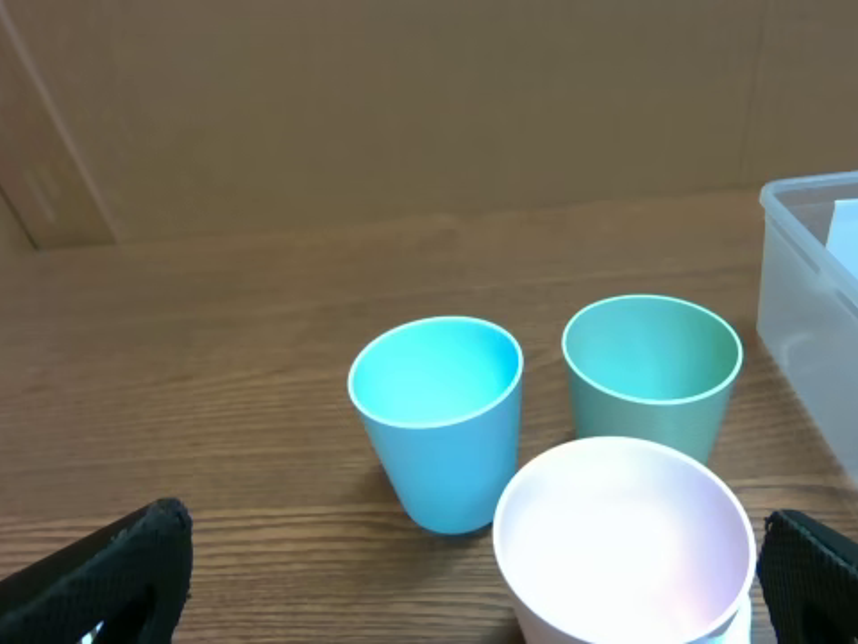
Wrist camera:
(1) What is the separation between the fingertips and the green cup at [651, 349]?
Solution: 216 mm.
(2) Give me the in-plane correction for aiming the gripper at the pink cup at [624, 533].
Solution: 55 mm to the right, 96 mm down.
(3) How far in front of the end effector tip, along its axis, is the blue cup at [437, 372]?
Solution: 179 mm.
(4) Test item: indicate whether the blue cup at [437, 372] is located left or right of the gripper.
Solution: Left.
